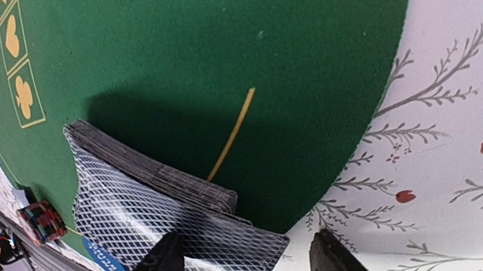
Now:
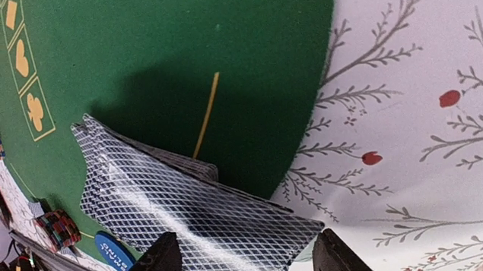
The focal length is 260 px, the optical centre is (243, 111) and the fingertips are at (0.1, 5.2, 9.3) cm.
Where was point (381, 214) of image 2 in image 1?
[401, 248]
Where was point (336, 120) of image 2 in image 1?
[379, 156]
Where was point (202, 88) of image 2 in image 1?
[231, 104]
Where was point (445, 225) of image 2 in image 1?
[457, 260]
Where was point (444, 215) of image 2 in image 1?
[459, 252]
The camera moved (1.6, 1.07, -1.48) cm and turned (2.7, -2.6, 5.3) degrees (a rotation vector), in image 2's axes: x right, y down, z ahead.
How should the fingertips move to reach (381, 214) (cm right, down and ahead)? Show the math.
Same point in image 1: (401, 248)
Lens distortion: too large to triangulate
Depth ≈ 9.1 cm
Right of the camera ≈ 5.6 cm
Down from the camera ≈ 4.2 cm
From the fingertips = (right, down, depth) − fingertips = (5.6, 4.2, 9.1) − (0.1, 5.2, 9.3) = (5.5, -1.0, -0.2) cm
Between the fingers? no
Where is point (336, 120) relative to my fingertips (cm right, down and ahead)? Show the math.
Same point in image 1: (379, 156)
Lens distortion: too large to triangulate
Depth ≈ 8.7 cm
Right of the camera ≈ 3.3 cm
Down from the camera ≈ 0.3 cm
From the fingertips = (right, down, depth) − fingertips = (3.3, 0.3, 8.7) − (0.1, 5.2, 9.3) = (3.2, -4.9, -0.6) cm
Between the fingers? no
